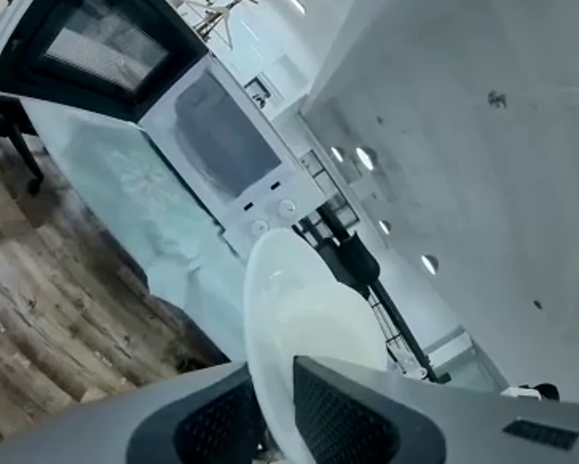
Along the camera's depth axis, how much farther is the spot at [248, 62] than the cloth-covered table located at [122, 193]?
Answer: 383.8 centimeters
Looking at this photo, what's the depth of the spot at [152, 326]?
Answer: 99.5 centimeters
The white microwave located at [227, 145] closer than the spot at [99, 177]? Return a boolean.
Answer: False
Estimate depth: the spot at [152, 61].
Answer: 36.7 centimeters
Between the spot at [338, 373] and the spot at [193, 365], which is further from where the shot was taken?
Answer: The spot at [193, 365]
